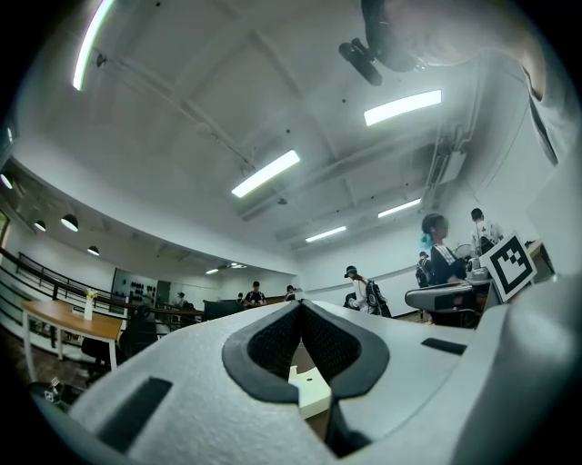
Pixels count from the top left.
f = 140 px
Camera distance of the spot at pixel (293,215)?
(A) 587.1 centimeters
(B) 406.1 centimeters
(B) 406.1 centimeters
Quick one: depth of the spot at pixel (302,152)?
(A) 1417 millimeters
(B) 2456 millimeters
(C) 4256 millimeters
(B) 2456 millimeters
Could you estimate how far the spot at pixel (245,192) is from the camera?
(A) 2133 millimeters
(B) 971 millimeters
(A) 2133 millimeters
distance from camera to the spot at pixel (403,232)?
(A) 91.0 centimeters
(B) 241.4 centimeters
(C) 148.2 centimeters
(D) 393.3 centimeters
(D) 393.3 centimeters
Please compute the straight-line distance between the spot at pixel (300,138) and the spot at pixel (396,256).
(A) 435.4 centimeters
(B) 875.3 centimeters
(A) 435.4 centimeters
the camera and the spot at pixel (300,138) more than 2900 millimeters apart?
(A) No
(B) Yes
(A) No
